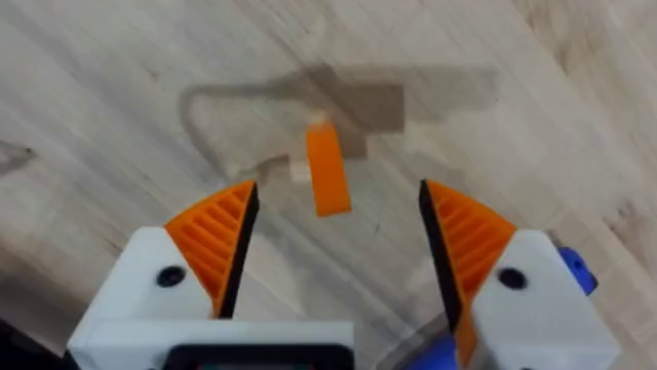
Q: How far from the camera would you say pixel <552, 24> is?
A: approximately 27.7 cm
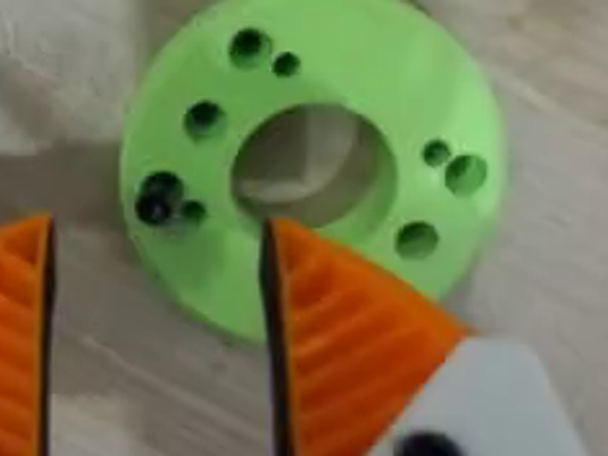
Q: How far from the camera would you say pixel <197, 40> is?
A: approximately 20.3 cm
